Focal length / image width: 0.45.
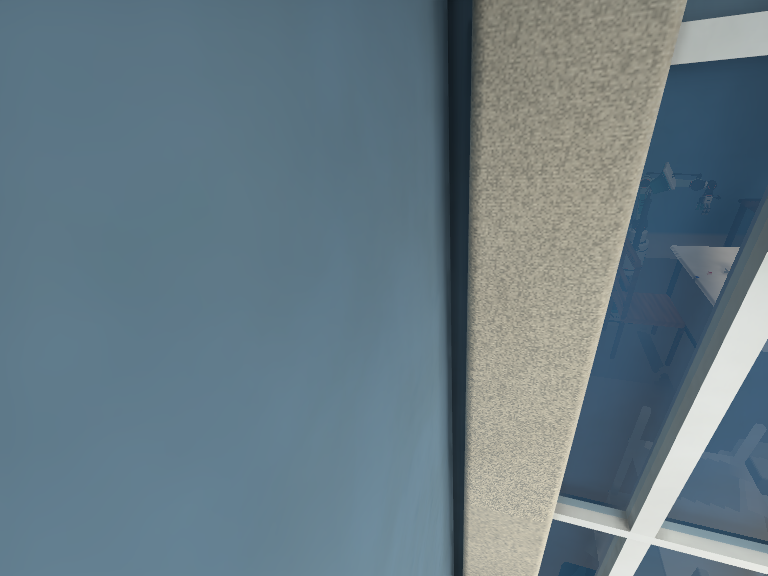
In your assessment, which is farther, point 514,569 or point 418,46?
point 514,569

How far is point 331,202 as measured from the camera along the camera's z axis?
245 millimetres

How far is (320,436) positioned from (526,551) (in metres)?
1.113

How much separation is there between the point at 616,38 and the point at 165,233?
519 mm

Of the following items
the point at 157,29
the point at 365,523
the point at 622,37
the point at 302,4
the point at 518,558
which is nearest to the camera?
the point at 157,29

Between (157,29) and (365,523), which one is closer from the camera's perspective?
(157,29)

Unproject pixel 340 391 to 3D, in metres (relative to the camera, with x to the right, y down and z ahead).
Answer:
(-0.034, 0.082, 0.283)

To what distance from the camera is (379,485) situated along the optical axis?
0.402 meters

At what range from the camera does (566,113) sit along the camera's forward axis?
0.463 metres

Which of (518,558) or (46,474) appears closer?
(46,474)

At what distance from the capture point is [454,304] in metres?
0.825

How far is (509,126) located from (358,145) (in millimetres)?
305

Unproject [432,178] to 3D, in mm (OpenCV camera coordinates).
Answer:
(73, -165, 540)

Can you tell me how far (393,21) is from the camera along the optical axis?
332 millimetres

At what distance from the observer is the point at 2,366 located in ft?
0.293

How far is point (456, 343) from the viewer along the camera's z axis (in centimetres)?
88.3

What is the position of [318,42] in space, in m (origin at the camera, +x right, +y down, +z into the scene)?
(-0.039, -0.147, 0.214)

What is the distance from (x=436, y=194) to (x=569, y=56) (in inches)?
9.40

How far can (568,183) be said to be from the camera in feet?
1.654

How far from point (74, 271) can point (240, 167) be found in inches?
3.17

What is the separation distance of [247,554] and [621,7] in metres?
0.598

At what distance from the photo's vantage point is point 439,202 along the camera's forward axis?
606 millimetres

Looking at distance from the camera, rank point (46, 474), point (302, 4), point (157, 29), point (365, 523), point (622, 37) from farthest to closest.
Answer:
point (622, 37), point (365, 523), point (302, 4), point (157, 29), point (46, 474)
